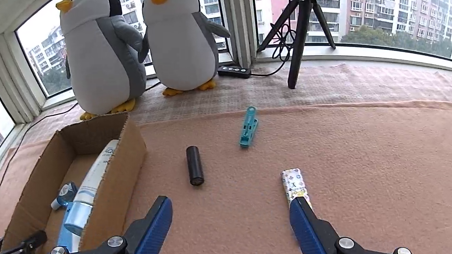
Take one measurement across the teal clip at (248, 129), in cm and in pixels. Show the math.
Real size ≈ 5.9 cm
Edge pixels: (244, 148), (254, 106)
Size in pixels = √((254 - 244)² + (148 - 106)²) = 43 px
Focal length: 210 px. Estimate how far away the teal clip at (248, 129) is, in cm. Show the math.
Distance = focal length · real size / size in pixels = 210 · 5.9 / 43 = 28.8 cm
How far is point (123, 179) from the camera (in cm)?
22.1
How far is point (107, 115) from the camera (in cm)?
26.2
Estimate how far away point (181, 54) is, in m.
0.341
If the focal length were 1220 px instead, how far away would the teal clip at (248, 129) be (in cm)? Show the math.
Distance = focal length · real size / size in pixels = 1220 · 5.9 / 43 = 167.4 cm
